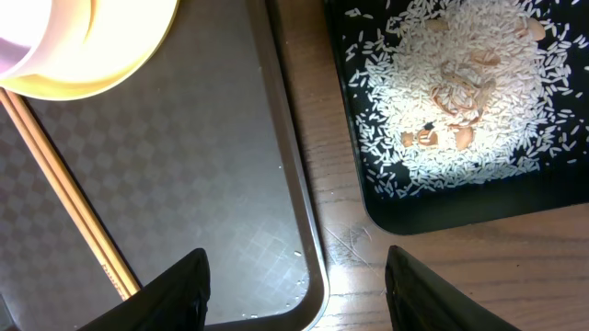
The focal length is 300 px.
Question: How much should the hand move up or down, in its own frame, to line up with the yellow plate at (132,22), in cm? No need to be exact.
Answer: It's 8 cm up in the gripper's frame.

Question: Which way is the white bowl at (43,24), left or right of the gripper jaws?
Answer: Left for the white bowl at (43,24).

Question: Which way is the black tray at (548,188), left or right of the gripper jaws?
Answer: Right for the black tray at (548,188).

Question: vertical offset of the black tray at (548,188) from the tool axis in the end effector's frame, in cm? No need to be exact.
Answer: You'd move 2 cm down.

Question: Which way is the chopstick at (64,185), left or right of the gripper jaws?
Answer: Left for the chopstick at (64,185).

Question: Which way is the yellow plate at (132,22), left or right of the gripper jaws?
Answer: Left for the yellow plate at (132,22).

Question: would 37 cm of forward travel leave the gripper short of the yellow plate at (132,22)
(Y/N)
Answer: N

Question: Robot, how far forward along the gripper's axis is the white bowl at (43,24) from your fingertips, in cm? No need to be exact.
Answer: The white bowl at (43,24) is 11 cm ahead.

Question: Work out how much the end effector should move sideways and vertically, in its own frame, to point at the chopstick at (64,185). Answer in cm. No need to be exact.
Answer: You'd move 18 cm left and 4 cm down.

